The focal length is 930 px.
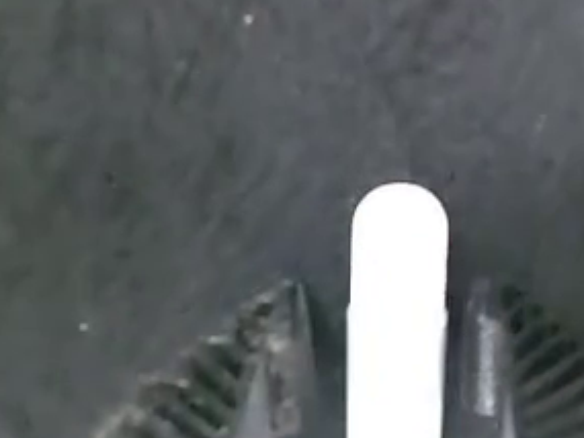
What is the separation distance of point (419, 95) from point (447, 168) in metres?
0.01

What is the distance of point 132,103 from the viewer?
0.12 meters

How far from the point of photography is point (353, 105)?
0.374 ft

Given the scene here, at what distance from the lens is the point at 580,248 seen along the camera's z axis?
11.8 centimetres

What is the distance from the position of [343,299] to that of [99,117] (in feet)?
0.13

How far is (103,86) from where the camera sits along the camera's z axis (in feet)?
0.38

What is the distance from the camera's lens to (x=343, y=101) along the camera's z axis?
0.11 m

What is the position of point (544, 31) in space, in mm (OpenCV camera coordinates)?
(30, -22, 108)

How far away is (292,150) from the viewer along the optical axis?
117 mm

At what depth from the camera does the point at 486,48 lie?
10.9cm

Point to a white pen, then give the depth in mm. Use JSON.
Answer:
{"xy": [396, 371], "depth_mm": 121}

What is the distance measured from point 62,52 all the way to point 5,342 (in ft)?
0.14

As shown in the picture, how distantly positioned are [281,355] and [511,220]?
0.03m

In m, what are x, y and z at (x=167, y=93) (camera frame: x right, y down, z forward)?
(-0.015, -0.015, 0.116)

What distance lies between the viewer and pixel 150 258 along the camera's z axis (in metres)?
0.12
